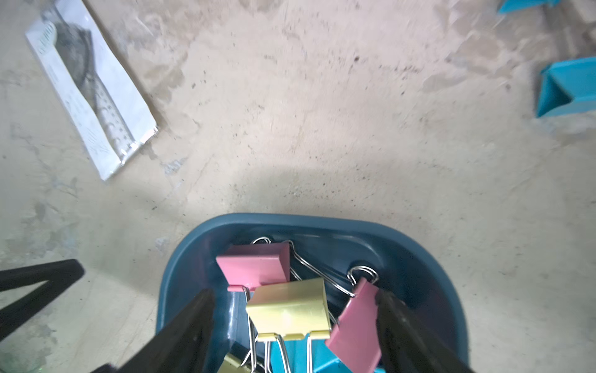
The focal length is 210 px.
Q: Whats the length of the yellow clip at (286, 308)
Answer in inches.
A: 2.1 in
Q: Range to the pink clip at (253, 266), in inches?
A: 6.0 in
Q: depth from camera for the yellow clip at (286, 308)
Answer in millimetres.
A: 138 mm
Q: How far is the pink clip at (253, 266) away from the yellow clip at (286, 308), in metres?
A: 0.035 m
